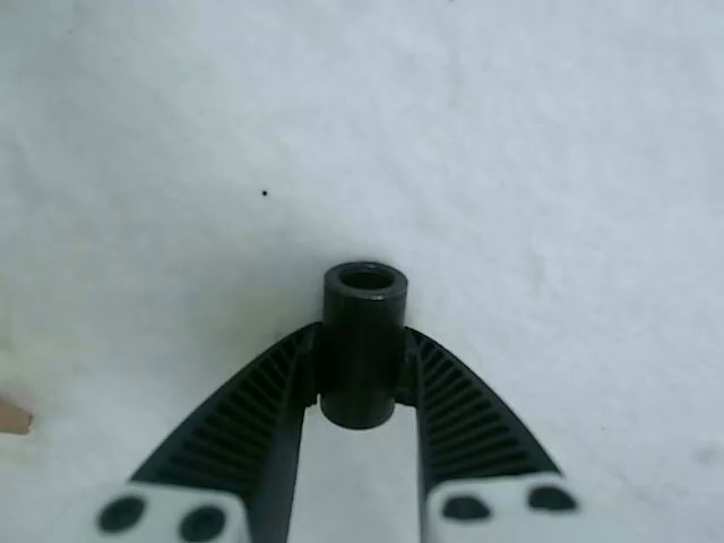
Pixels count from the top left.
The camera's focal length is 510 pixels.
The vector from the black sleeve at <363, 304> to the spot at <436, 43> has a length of 7 centimeters.
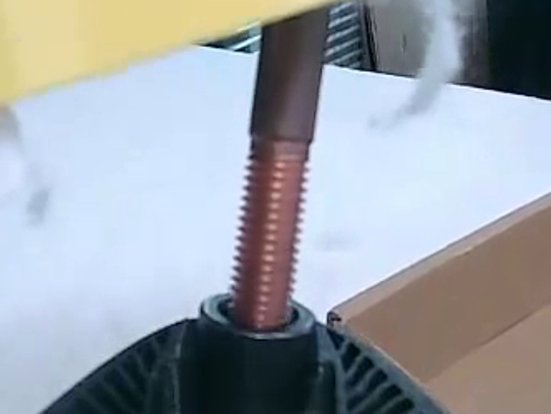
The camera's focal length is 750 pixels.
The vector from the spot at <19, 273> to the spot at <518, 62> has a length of 126 centimeters.
